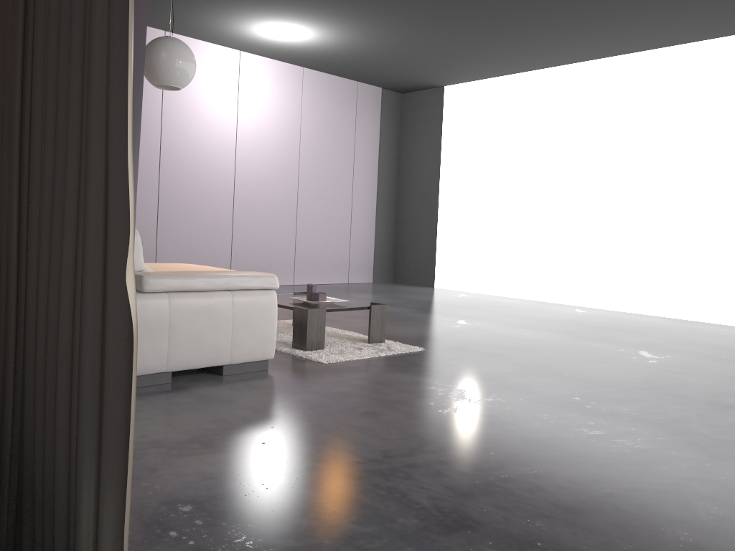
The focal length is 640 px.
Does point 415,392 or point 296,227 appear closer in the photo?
point 415,392

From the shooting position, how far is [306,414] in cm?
270

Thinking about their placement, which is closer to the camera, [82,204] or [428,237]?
[82,204]

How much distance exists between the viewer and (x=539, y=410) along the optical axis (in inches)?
116

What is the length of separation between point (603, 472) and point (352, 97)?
25.6 ft

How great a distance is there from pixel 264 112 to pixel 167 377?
226 inches

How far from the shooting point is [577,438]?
2.55 meters

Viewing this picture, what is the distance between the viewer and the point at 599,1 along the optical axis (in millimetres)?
5826

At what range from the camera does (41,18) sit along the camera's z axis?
1298 millimetres

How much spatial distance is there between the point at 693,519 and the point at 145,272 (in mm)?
2462

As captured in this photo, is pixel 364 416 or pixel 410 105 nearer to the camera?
pixel 364 416

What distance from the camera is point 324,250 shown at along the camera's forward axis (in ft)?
29.9

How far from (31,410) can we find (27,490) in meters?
0.17

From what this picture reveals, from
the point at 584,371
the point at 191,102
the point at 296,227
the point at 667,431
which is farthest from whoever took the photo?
the point at 296,227

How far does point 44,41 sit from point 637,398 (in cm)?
308

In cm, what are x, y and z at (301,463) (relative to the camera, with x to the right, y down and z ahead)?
(-22, 74, 214)

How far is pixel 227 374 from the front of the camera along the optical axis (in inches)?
131

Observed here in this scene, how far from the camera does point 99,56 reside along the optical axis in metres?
1.04

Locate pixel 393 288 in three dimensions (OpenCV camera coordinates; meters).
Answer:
(0.37, 0.63, 8.98)

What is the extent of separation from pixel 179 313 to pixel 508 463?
1.71 metres

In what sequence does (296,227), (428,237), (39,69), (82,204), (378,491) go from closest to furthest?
1. (82,204)
2. (39,69)
3. (378,491)
4. (296,227)
5. (428,237)

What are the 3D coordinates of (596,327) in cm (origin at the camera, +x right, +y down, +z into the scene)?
(213, 78, 591)

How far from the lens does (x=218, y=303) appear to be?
10.6ft
